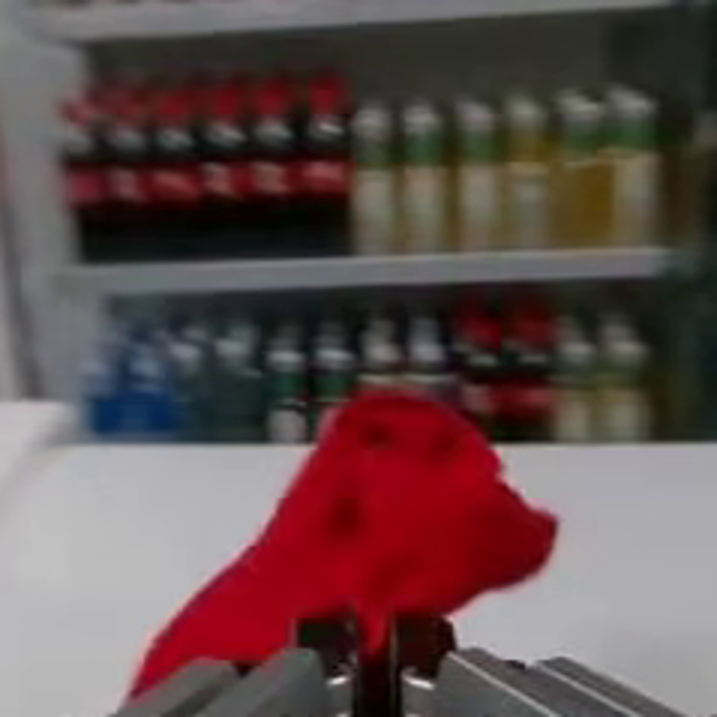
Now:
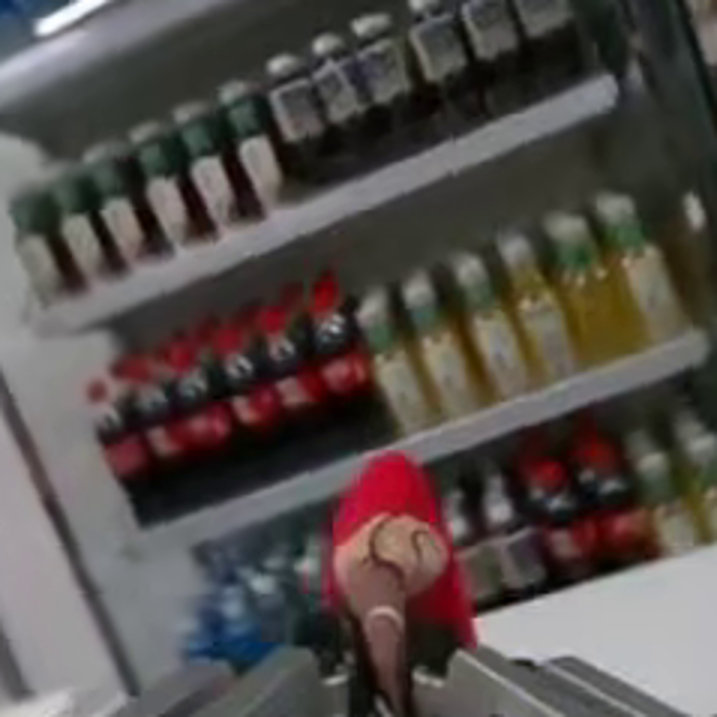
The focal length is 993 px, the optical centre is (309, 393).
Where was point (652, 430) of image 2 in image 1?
[581, 320]
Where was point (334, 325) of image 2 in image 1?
[330, 125]
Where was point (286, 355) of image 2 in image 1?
[277, 140]
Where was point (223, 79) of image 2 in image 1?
out of view
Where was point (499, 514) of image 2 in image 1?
[426, 353]
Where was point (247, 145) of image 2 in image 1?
out of view
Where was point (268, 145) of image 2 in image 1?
out of view
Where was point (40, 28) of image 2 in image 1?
out of view
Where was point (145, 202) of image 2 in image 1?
out of view
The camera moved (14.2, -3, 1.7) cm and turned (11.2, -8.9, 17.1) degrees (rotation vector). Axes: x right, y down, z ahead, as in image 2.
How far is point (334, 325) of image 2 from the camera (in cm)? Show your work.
In image 1: (330, 125)
Lens distortion: small
Without the rotation = (330, 125) rotated by (-11.2, 8.9, -17.1) degrees = (431, 304)
Parallax in x = 431 − 334 = 97 px
Pixels from centre = 431 − 309 = 122 px
Depth = (focal length × move right − pixels from centre × move ahead) / parallax = (993 × 14.2 − 122 × 1.7) / 97 = (14100.6 − 207.4) / 97 = 13893.2 / 97 = 143.2 cm
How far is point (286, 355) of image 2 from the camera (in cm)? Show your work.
In image 1: (277, 140)
Lens distortion: small
Without the rotation = (277, 140) rotated by (-11.2, 8.9, -17.1) degrees = (386, 334)
Parallax in x = 386 − 286 = 100 px
Pixels from centre = 386 − 309 = 77 px
Depth = (focal length × move right − pixels from centre × move ahead) / parallax = (993 × 14.2 − 77 × 1.7) / 100 = (14100.6 − 130.9) / 100 = 13969.7 / 100 = 139.7 cm
